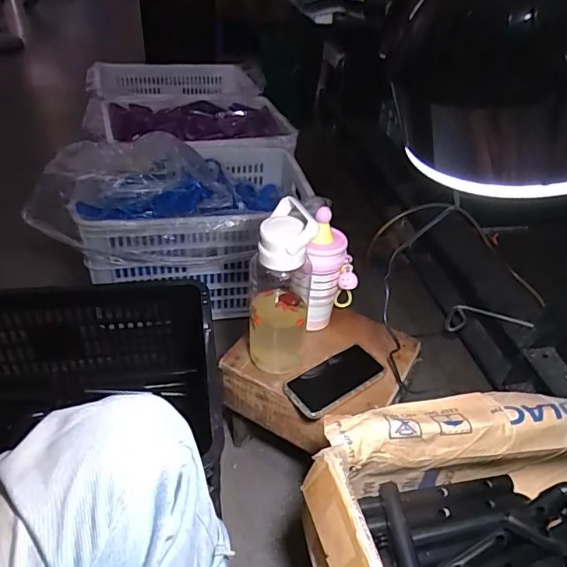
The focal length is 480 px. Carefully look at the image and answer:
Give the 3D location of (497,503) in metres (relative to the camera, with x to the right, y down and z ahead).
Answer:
(0.274, 0.282, 0.613)

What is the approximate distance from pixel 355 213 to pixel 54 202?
0.941 m

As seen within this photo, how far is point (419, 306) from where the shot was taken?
123.6cm

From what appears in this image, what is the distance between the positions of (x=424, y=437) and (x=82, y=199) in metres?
0.763

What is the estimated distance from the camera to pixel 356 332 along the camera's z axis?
0.849 m

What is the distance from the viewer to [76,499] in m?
0.396

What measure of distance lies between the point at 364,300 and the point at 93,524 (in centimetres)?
106.9

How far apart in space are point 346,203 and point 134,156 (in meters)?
0.796

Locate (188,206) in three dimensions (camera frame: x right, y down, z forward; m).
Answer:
(-0.203, -0.166, 1.022)

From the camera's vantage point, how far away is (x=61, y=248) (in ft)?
4.634

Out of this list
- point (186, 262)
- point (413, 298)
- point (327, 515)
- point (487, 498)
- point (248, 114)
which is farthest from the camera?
point (248, 114)

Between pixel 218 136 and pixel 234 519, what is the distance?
3.065 ft

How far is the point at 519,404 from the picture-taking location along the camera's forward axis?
1.959 ft

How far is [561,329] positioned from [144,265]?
820 mm

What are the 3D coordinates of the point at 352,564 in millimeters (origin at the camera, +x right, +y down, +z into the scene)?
(66, 269, 458)

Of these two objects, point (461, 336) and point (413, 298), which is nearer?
point (461, 336)

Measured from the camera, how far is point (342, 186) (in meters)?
1.601

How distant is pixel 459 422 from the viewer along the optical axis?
56.6 cm

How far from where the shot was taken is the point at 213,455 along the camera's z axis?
581 millimetres

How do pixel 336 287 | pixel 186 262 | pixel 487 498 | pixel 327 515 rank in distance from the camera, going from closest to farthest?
1. pixel 327 515
2. pixel 487 498
3. pixel 336 287
4. pixel 186 262

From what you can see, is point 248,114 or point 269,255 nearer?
point 269,255

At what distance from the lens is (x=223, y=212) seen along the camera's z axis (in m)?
1.010

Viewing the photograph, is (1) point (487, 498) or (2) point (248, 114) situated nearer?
(1) point (487, 498)
